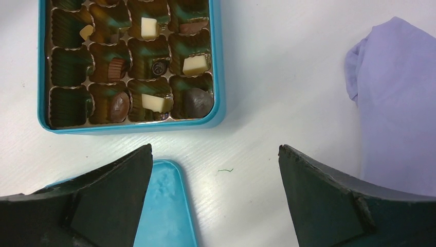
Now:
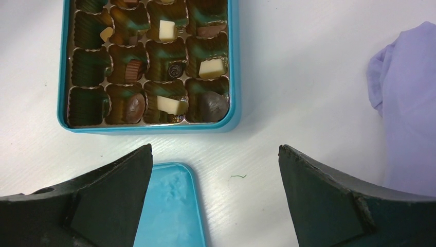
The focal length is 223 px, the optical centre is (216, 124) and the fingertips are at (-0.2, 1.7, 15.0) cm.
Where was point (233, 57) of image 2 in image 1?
[216, 53]
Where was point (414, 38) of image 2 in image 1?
[385, 32]
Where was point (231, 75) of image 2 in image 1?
[214, 71]
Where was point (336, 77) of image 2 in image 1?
[316, 71]
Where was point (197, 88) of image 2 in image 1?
[182, 85]
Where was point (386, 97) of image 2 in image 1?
[361, 89]
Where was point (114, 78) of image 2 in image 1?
[96, 77]
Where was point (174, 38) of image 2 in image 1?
[156, 36]
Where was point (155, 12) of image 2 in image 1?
[136, 9]
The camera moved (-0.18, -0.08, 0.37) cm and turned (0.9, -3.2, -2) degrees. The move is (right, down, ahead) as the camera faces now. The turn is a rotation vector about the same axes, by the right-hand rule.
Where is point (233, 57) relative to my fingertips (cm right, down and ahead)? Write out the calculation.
Match in image 1: (216, 53)
Lens distortion: small
With the camera's turn undone = (216, 53) rotated by (-0.9, 3.2, 2) degrees = (231, 57)
Shift in x = 231 - 233 = -2 px, too small to triangulate
Estimated depth ~ 19.9 cm
Right of the camera = (x - centre x) * depth / focal length = (233 - 216) * 19.9 / 223 = 1.5 cm
Down from the camera = (y - centre y) * depth / focal length = (57 - 124) * 19.9 / 223 = -6.0 cm
From the fingertips = (right, down, depth) - fingertips = (1.5, -6.0, 19.9) - (-0.2, 1.7, 15.0) = (1.7, -7.7, 4.9) cm
If I closed now, would that point be between the fingertips? no
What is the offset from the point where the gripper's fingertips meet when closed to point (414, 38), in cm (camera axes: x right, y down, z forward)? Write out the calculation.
Match in image 1: (385, 32)
Lens distortion: small
With the camera's turn undone = (385, 32) rotated by (-0.9, 3.2, 2) degrees = (408, 38)
Shift in x = 408 - 414 = -6 px, too small to triangulate
Estimated depth ~ 16.2 cm
Right of the camera = (x - centre x) * depth / focal length = (414 - 216) * 16.2 / 223 = 14.4 cm
Down from the camera = (y - centre y) * depth / focal length = (38 - 124) * 16.2 / 223 = -6.2 cm
From the fingertips = (right, down, depth) - fingertips = (14.4, -6.2, 16.2) - (-0.2, 1.7, 15.0) = (14.6, -7.9, 1.2) cm
If I closed now, would that point be between the fingertips? no
